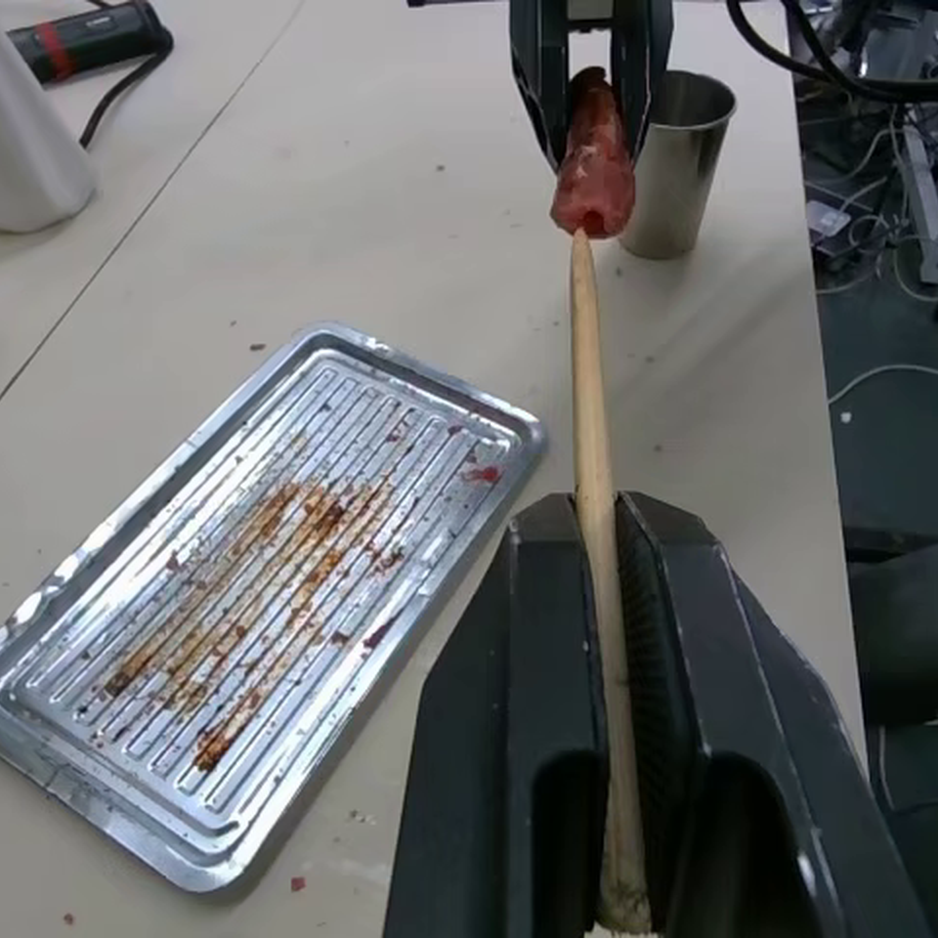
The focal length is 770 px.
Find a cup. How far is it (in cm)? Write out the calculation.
Location: (682, 118)
Endpoints: (653, 259), (701, 74)
Size in the image = √((701 - 653)² + (259 - 74)²) = 191 px
Real size ≈ 9.6 cm
Distance = focal length × real size / size in the image = 770 × 9.6 / 191 = 38.7 cm
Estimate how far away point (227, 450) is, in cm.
34.0
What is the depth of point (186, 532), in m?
0.31
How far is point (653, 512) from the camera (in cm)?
8.7
